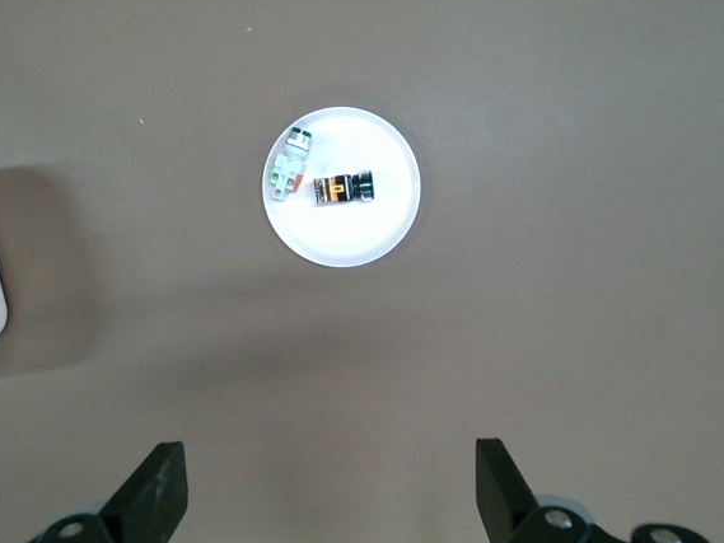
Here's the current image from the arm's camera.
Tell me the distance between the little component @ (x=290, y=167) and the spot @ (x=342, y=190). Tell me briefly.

I'd say 2.5 inches.

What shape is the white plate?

The white plate is round.

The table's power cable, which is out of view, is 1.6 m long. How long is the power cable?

The power cable is 1.6 m long.

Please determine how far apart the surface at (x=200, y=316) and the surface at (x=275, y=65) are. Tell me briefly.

12.5 inches or so.

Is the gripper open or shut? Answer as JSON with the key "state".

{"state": "open"}

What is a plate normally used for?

A plate is normally used for holding or serving food.

